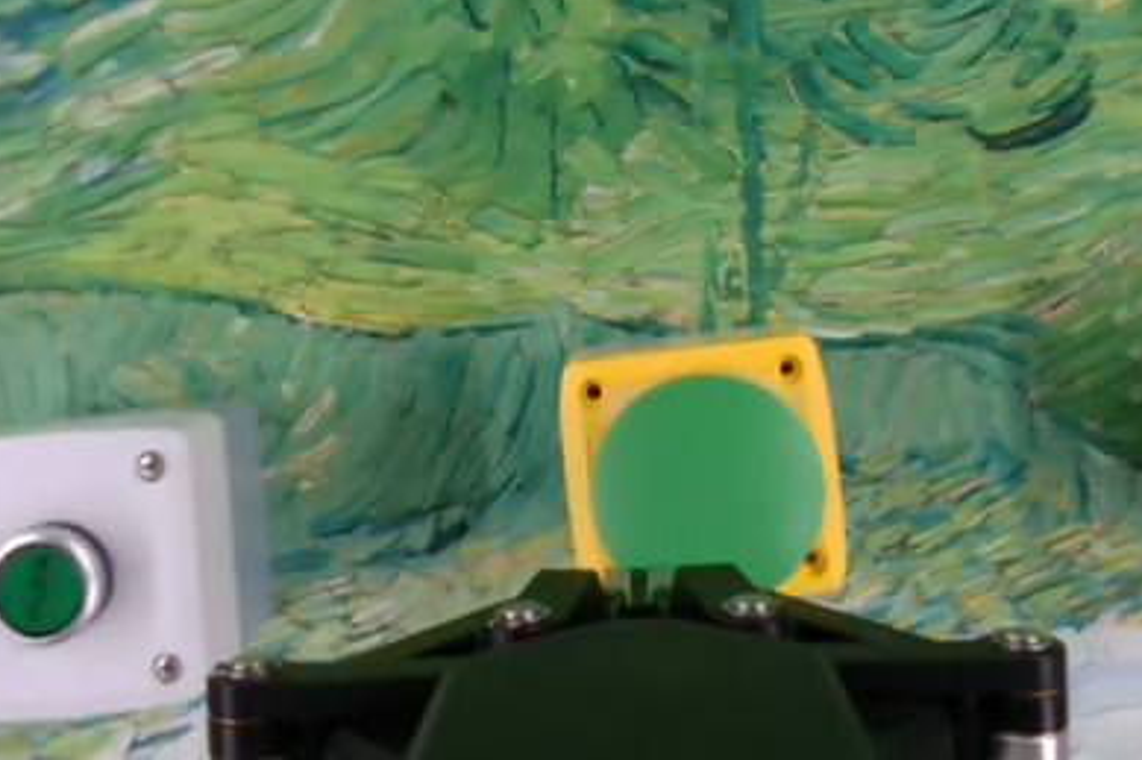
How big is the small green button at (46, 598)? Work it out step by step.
Real span: about 2.4 cm
Opposite edges: (5, 557), (72, 623)
Apparent span = sqrt((72 - 5)^2 + (623 - 557)^2) = 94 px
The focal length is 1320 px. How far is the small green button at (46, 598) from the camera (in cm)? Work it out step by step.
Depth = focal length * real span / apparent span = 1320 * 2.4 / 94 = 33.7 cm
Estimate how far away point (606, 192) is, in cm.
42.5
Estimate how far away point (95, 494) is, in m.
0.349
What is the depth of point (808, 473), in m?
0.343
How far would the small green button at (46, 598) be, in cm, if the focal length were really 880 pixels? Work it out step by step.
Depth = focal length * real span / apparent span = 880 * 2.4 / 94 = 22.5 cm
